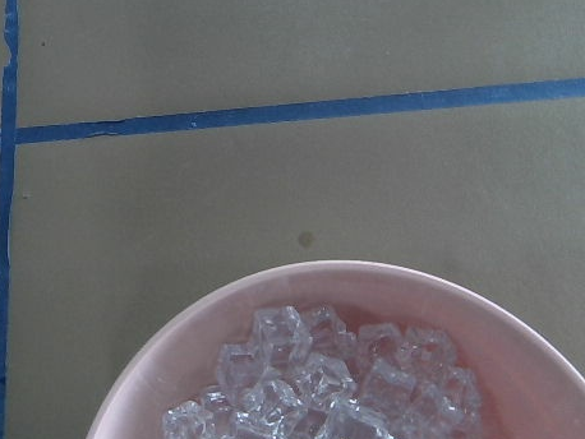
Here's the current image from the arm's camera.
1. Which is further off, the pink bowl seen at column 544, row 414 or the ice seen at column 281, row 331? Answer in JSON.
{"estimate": "ice"}
